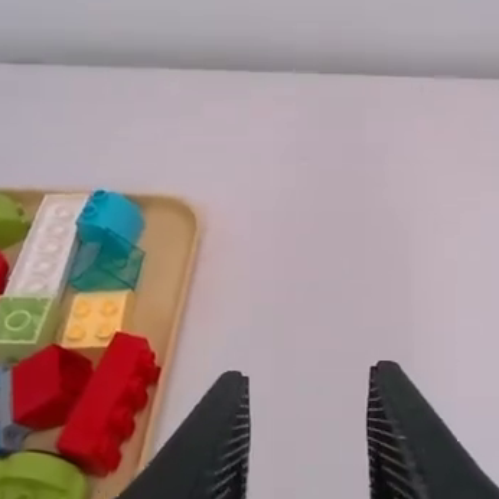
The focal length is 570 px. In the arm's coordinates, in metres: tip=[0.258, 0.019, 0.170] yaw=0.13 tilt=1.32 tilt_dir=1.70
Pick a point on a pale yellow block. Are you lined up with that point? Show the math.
Pale yellow block: at (101, 313)
Spot straight below the gripper: below the picture
Offset right in the picture ~ -0.123 m
Offset up in the picture ~ 0.156 m
Picture right, in the arm's axes = (cos(yaw), sin(yaw)) = (cos(0.13), sin(0.13)) = (0.992, 0.130)
Picture up, in the arm's axes = (-sin(yaw), cos(yaw)) = (-0.130, 0.992)
Move = offset right * picture right + offset up * picture up = -0.123 * (0.992, 0.130) + 0.156 * (-0.130, 0.992) = (-0.142, 0.139) m
Target = tip + move = (0.258, 0.019) + (-0.142, 0.139) = (0.116, 0.158) m
Length of the move = sqrt((-0.142)**2 + 0.139**2) = 0.199 m
Lined up (within 0.02 m)? 0.199 >= 0.02, so no
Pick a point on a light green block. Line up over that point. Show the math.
Light green block: at (22, 323)
Spot straight below the gripper: below the picture
Offset right in the picture ~ -0.164 m
Offset up in the picture ~ 0.144 m
Picture right, in the arm's axes = (cos(yaw), sin(yaw)) = (cos(0.13), sin(0.13)) = (0.992, 0.130)
Picture up, in the arm's axes = (-sin(yaw), cos(yaw)) = (-0.130, 0.992)
Move = offset right * picture right + offset up * picture up = -0.164 * (0.992, 0.130) + 0.144 * (-0.130, 0.992) = (-0.181, 0.122) m
Target = tip + move = (0.258, 0.019) + (-0.181, 0.122) = (0.077, 0.141) m
Length of the move = sqrt((-0.181)**2 + 0.122**2) = 0.218 m
Lined up before the move (within 0.02 m)? 0.218 >= 0.02, so no
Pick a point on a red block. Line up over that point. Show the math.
Red block: at (51, 378)
Spot straight below the gripper: below the picture
Offset right in the picture ~ -0.134 m
Offset up in the picture ~ 0.108 m
Picture right, in the arm's axes = (cos(yaw), sin(yaw)) = (cos(0.13), sin(0.13)) = (0.992, 0.130)
Picture up, in the arm's axes = (-sin(yaw), cos(yaw)) = (-0.130, 0.992)
Move = offset right * picture right + offset up * picture up = -0.134 * (0.992, 0.130) + 0.108 * (-0.130, 0.992) = (-0.147, 0.090) m
Target = tip + move = (0.258, 0.019) + (-0.147, 0.090) = (0.111, 0.109) m
Length of the move = sqrt((-0.147)**2 + 0.090**2) = 0.172 m
Lined up before the move (within 0.02 m)? 0.172 >= 0.02, so no
